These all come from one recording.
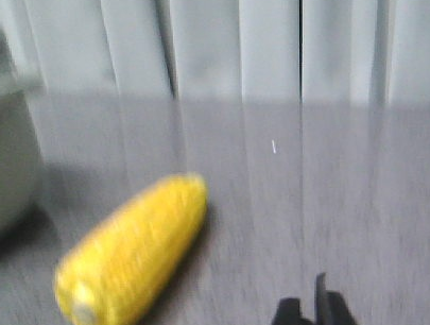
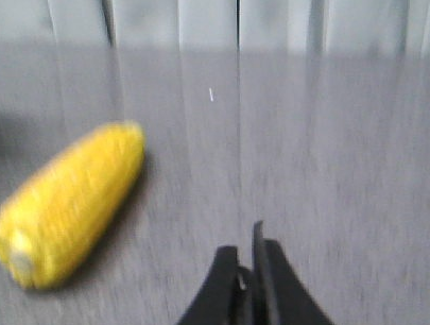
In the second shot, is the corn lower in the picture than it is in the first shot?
No.
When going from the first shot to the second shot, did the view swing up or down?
Down.
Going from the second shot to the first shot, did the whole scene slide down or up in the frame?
Down.
